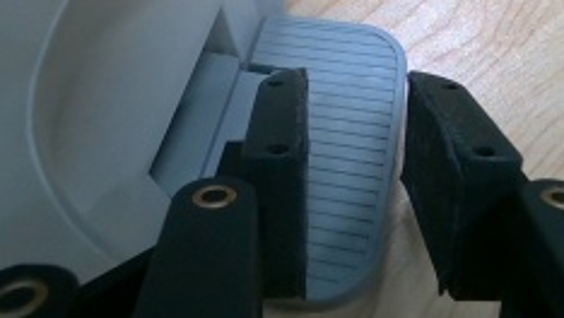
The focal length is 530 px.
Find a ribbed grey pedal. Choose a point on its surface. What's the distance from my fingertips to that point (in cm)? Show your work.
Where the fingertips would meet: at (350, 124), depth ≈ 11.4 cm
Ribbed grey pedal: at (350, 56), depth ≈ 11.9 cm
Ahead = object depth - fingertip depth = 11.9 - 11.4 = 0.5 cm
Right of the fingertips ≈ 0.0 cm
Down from the fingertips ≈ -1.5 cm
Total distance = sqrt(ahead^2 + right^2 + down^2) = sqrt(0.5^2 + 0.0^2 + (-1.5)^2) = 1.6 cm
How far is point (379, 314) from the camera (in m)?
0.104
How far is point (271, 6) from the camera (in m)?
0.128
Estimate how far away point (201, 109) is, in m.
0.104
